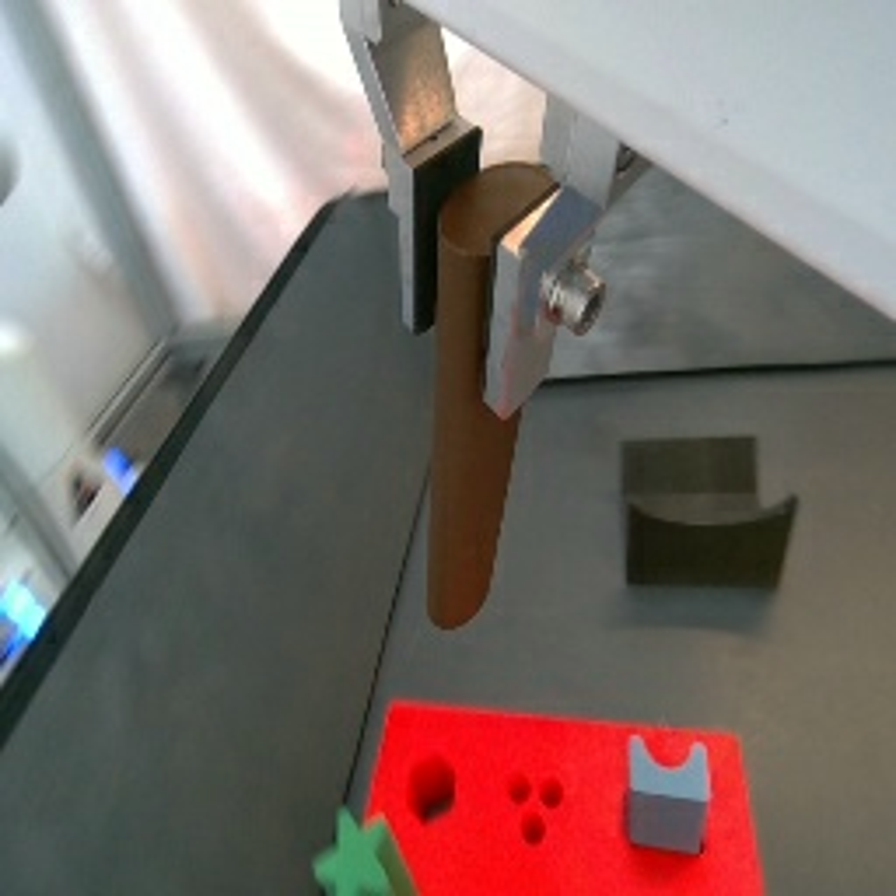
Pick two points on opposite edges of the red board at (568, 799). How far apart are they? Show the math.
Actual span ≈ 22.8 cm
Edges: (372, 799), (747, 799)
Span in pixels = 747 − 372 = 375 px
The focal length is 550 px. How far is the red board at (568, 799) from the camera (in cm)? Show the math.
Depth = focal length × actual span / span in pixels = 550 × 22.8 / 375 = 33.4 cm
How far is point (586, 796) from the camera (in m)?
0.334
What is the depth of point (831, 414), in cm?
54.2
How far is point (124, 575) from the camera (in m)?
0.373
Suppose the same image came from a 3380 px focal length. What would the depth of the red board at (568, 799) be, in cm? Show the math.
Depth = focal length × actual span / span in pixels = 3380 × 22.8 / 375 = 205.5 cm
